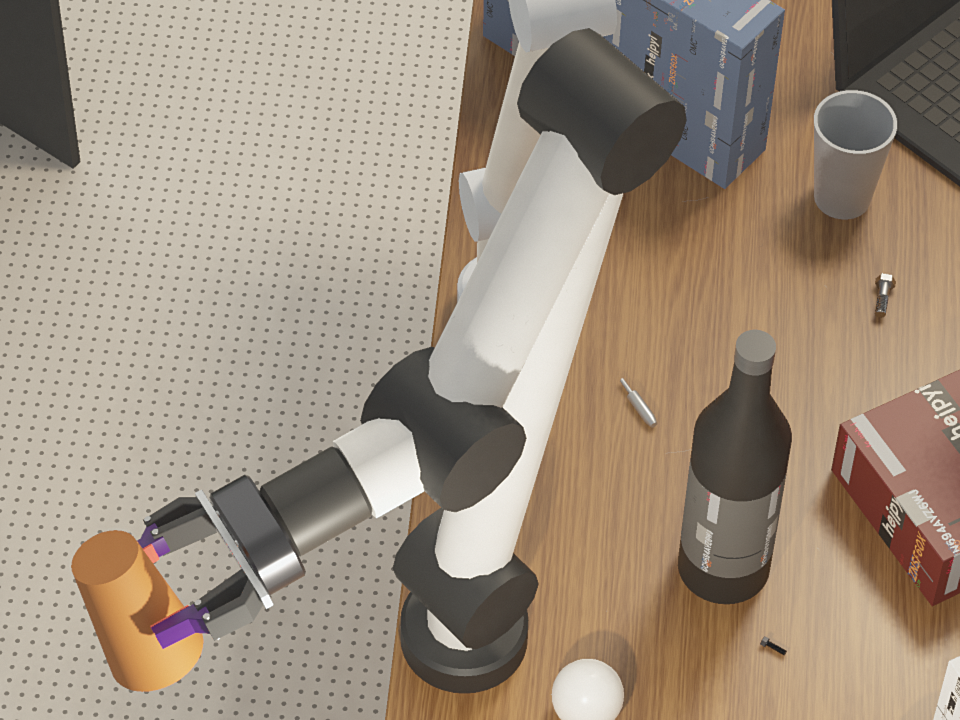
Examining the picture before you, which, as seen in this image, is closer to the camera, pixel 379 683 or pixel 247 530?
pixel 247 530

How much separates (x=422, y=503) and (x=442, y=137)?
134.5cm

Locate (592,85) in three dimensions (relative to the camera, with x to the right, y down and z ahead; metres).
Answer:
(0.075, -0.182, 2.063)

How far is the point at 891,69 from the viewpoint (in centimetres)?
286.3

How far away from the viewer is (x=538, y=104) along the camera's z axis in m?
2.084

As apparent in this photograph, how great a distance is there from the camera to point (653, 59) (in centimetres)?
273.7

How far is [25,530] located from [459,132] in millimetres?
937

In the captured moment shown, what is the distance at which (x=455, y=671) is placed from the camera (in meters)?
2.451

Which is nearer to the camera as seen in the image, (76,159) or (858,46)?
(858,46)

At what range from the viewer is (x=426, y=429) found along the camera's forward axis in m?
2.094

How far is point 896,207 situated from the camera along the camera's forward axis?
9.129 ft

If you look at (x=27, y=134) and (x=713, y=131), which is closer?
(x=713, y=131)

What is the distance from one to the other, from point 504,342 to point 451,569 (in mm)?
343

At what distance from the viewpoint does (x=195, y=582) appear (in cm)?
347.8

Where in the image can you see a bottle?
(736, 481)

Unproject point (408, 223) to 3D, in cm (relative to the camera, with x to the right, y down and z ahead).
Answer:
(-8.7, -16.6, 378.9)

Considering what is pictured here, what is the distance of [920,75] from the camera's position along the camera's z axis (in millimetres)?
2859

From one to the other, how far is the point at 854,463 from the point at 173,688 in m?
1.088

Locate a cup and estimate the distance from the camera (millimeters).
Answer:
[131,612], 2063 millimeters
